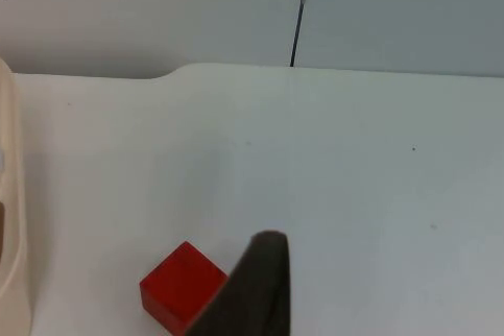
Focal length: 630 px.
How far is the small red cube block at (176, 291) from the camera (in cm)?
48.5
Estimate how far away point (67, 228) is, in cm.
56.6
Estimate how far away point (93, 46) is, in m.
0.69
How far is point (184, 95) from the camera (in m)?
0.68
